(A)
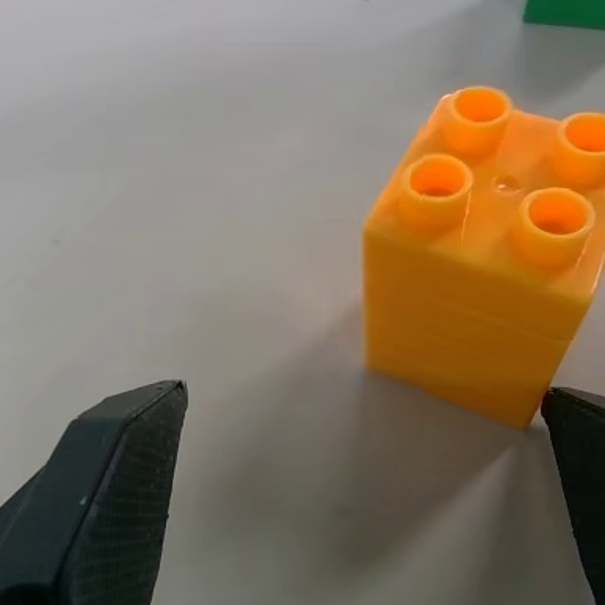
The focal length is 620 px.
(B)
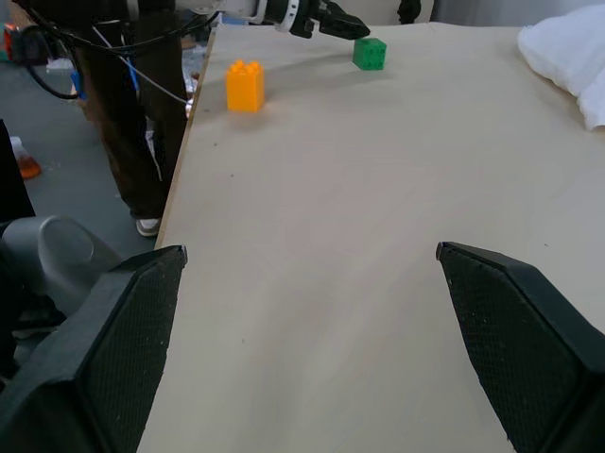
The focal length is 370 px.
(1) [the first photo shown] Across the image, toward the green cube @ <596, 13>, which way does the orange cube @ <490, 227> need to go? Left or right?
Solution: right
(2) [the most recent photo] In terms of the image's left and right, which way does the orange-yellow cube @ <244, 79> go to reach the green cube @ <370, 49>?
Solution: right
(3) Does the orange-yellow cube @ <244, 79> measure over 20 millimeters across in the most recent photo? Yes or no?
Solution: yes
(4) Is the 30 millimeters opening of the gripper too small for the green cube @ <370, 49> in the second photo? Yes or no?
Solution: yes
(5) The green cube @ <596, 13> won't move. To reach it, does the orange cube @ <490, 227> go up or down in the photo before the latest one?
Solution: up
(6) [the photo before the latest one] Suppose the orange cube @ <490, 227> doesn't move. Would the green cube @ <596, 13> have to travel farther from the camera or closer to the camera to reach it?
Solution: closer
